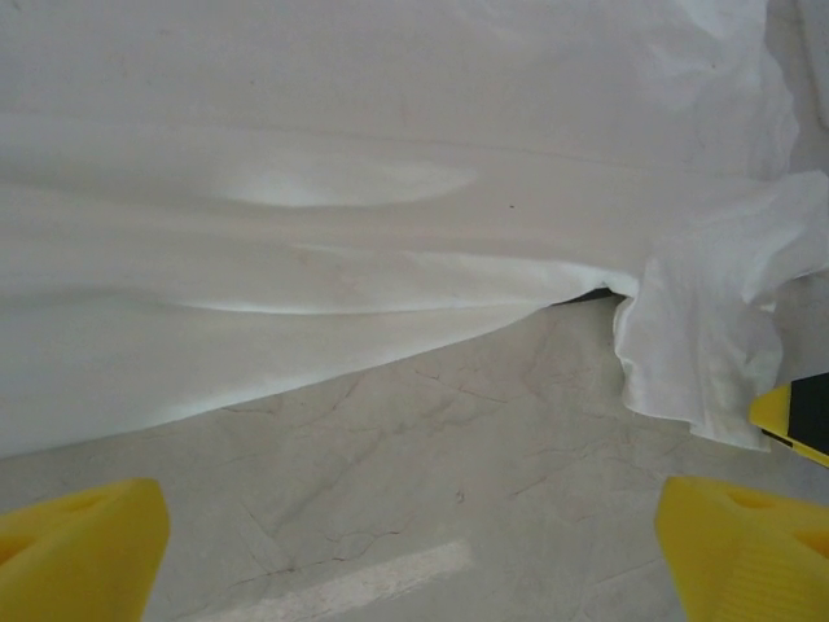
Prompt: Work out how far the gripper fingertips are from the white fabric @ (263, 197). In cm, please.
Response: 17.1 centimeters

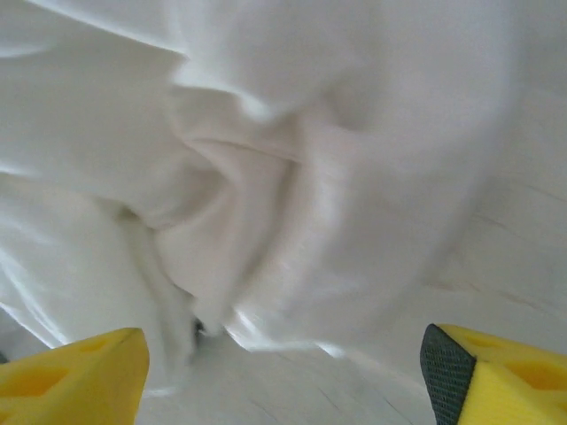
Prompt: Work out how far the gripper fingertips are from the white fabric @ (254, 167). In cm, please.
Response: 7.3 centimeters

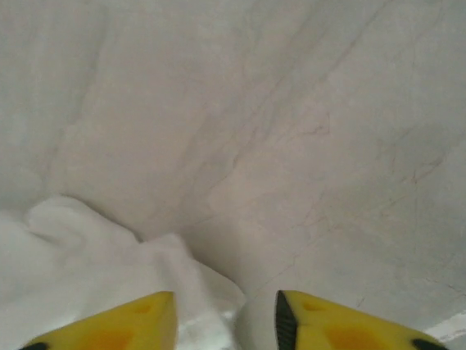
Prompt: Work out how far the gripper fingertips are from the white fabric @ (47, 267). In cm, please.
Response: 22.8 centimeters

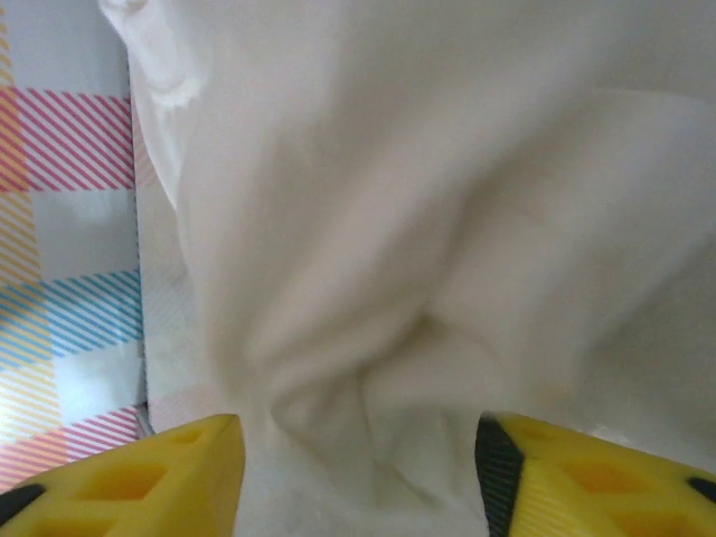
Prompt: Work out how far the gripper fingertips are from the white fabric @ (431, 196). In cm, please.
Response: 7.3 centimeters

